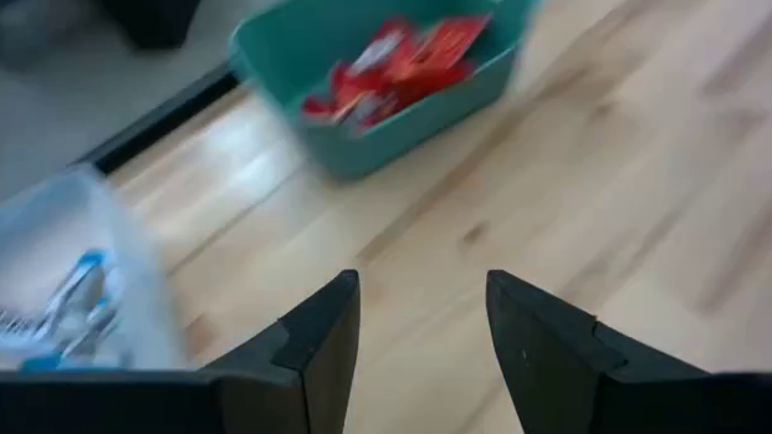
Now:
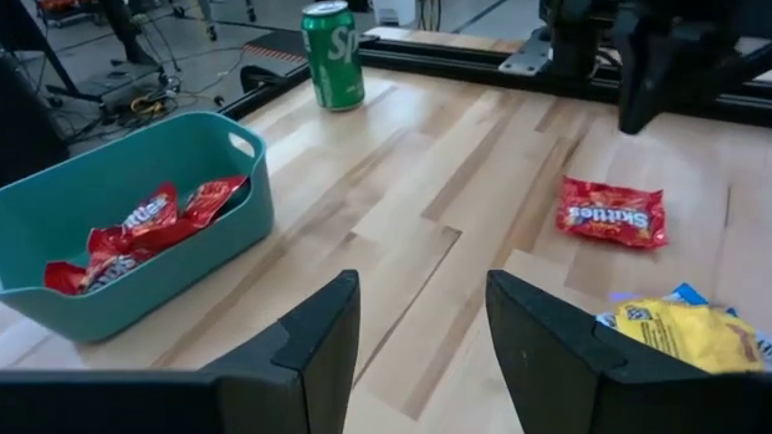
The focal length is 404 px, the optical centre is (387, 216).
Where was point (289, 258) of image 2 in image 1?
[529, 124]
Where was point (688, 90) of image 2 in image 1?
out of view
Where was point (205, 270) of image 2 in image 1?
[446, 124]
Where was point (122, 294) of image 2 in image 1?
[383, 138]
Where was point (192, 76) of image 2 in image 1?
out of view
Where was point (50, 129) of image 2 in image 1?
out of view
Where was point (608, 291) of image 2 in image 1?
out of view
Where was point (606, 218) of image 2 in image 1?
out of view
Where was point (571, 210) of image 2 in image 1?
out of view
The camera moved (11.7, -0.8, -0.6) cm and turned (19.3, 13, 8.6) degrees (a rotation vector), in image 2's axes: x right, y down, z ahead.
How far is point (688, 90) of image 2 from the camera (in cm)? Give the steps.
Match in image 1: out of view, so can't triangulate
Depth by eye ≈ 28.5 cm
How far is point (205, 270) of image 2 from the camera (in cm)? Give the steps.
Match in image 1: (446, 124)
Lens distortion: small
Without the rotation = (446, 124) rotated by (-19.3, -13, -8.6) degrees = (349, 261)
Parallax in x = 349 - 205 = 144 px
Pixels from centre = 349 - 387 = -38 px
Depth = (focal length × move right - pixels from centre × move ahead) / parallax = (404 × 11.7 - (-38) × (-0.6)) / 144 = (4726.8 - 22.8) / 144 = 4704 / 144 = 32.7 cm
